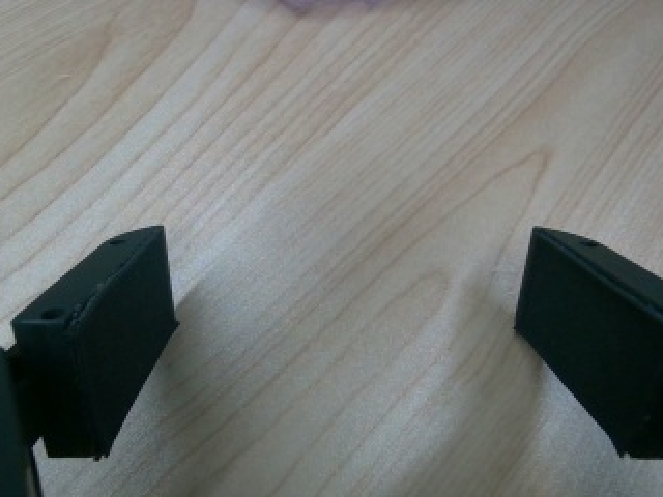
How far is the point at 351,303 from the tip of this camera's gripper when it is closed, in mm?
10

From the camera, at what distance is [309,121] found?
0.417ft

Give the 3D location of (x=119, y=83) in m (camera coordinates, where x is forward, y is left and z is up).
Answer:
(0.130, 0.064, 0.049)

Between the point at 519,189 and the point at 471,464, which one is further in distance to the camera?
the point at 519,189

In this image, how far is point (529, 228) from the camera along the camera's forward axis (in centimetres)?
11.6

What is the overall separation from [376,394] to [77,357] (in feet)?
0.195

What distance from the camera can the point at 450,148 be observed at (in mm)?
126

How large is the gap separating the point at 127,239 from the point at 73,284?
0.061 feet

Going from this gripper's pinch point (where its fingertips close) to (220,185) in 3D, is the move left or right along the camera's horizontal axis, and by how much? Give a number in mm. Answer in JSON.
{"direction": "left", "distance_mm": 34}

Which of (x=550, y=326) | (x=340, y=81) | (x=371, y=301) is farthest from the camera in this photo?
(x=340, y=81)

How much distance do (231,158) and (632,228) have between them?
106 mm

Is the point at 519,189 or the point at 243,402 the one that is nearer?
the point at 243,402

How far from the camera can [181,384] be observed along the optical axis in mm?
95

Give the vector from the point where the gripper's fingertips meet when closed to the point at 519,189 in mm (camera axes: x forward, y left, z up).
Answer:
(8, -44, 22)

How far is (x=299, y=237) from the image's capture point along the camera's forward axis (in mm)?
111

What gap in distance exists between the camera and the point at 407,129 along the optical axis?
128 millimetres

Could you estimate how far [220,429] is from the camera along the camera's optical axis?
0.300 feet

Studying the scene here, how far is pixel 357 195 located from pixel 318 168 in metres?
0.013

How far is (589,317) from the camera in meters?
0.075

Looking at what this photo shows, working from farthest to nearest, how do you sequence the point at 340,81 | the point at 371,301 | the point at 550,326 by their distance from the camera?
the point at 340,81 → the point at 371,301 → the point at 550,326

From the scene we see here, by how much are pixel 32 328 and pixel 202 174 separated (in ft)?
0.220

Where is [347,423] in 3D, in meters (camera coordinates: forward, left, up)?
(0.093, -0.003, -0.036)

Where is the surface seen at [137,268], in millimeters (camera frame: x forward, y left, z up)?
(77, 34, -3)

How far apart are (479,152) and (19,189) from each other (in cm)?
12.4

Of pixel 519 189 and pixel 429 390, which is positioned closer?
pixel 429 390

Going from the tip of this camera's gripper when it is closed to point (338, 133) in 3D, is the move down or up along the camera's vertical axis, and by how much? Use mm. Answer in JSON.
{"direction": "up", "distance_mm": 39}

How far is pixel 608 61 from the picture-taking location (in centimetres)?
14.4
